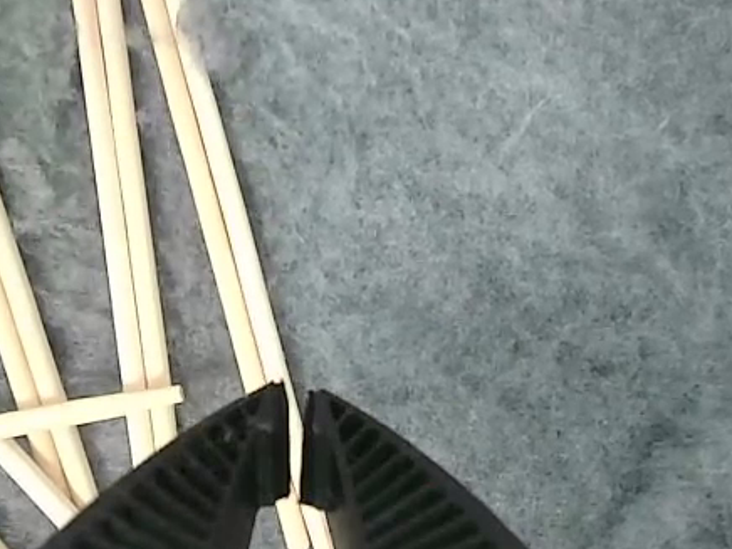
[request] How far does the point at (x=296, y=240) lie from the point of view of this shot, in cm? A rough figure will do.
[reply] Maybe 19 cm.
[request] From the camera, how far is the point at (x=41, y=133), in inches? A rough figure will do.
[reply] It's roughly 7 in from the lens.
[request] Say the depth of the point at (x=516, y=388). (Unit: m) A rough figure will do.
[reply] 0.19 m.
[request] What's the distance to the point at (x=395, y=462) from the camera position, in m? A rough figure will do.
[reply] It's roughly 0.11 m from the lens.
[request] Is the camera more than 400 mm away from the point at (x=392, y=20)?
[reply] No.
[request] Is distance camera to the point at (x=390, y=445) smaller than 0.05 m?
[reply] No.
